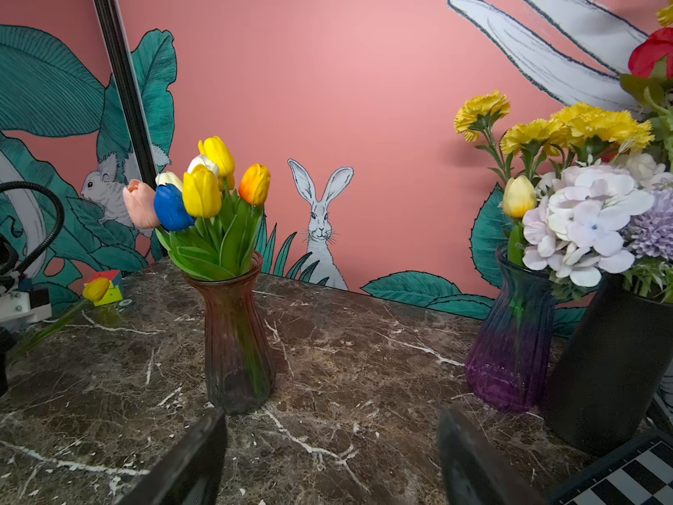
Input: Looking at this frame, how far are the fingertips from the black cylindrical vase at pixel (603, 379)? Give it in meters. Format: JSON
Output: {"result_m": 0.417}
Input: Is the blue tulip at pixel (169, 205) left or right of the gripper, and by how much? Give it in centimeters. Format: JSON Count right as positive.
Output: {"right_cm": -15.4}
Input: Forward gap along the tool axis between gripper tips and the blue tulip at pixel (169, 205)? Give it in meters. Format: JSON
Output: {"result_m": 0.197}
